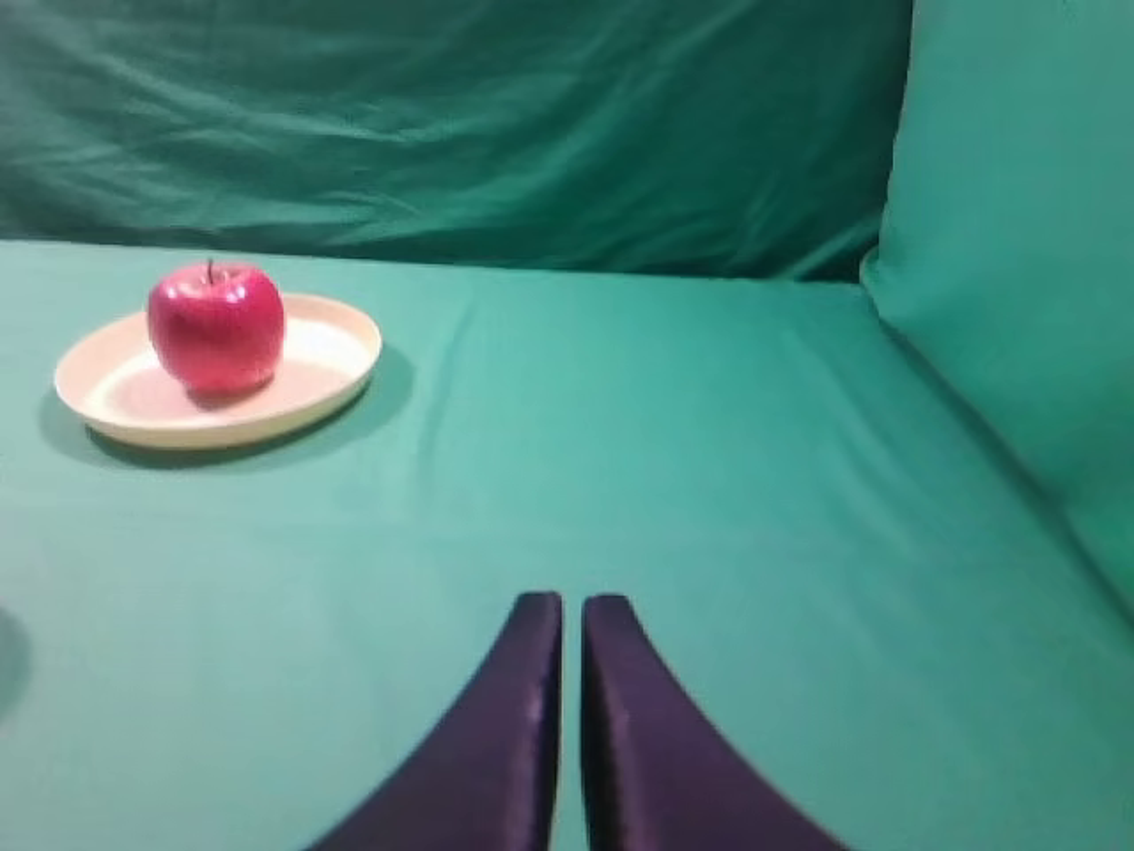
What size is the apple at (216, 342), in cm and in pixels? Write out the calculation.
Physical size ≈ 7.8 cm
Opposite edges: (216, 263), (216, 394)
Apparent size = 394 - 263 = 131 px
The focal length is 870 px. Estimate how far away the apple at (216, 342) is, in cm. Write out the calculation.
Distance from the camera = focal length × physical size / apparent size = 870 × 7.8 / 131 = 51.8 cm
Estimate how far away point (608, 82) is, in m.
0.689
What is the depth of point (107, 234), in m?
0.791
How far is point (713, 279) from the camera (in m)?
0.710
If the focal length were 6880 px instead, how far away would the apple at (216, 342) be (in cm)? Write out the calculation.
Distance from the camera = focal length × physical size / apparent size = 6880 × 7.8 / 131 = 409.6 cm
